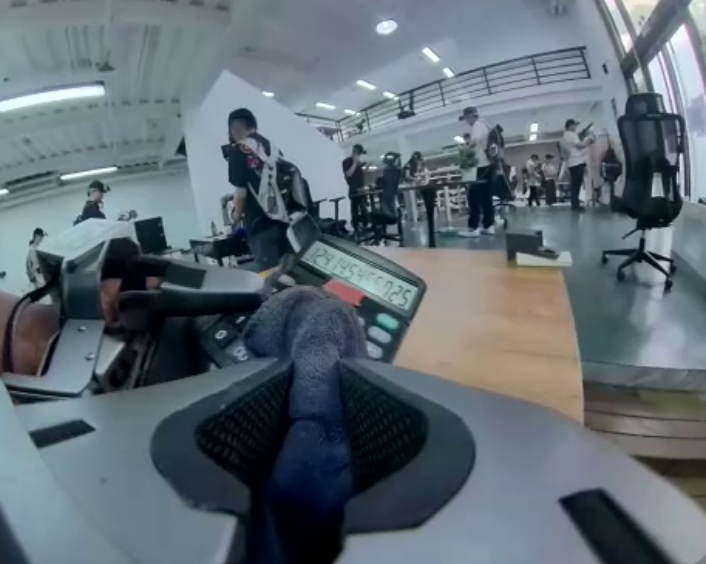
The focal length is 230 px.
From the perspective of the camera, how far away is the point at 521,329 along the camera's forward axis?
0.38m

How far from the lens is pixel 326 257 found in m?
0.20

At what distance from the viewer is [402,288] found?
192 mm

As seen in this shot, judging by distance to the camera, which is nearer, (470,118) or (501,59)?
(470,118)

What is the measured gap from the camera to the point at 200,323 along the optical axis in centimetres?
14.7

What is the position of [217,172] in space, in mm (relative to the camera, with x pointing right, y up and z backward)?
(-2004, 1603, -2836)

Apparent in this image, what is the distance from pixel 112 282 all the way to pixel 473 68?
23.390 feet

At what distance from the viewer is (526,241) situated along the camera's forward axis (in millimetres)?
626

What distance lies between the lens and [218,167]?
283.8 centimetres

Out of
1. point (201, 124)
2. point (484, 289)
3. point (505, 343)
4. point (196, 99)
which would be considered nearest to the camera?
point (505, 343)

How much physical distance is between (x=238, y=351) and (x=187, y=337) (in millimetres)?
53

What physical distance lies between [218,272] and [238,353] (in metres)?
0.06

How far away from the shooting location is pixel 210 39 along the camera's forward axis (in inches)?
47.17

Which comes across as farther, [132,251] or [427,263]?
[427,263]

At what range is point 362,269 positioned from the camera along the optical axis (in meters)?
0.20

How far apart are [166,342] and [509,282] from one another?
2.229ft

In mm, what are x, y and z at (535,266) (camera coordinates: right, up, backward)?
(535, 29, -609)

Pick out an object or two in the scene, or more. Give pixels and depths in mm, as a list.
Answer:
- calculator [359,278]: 194 mm
- cloth [306,353]: 107 mm
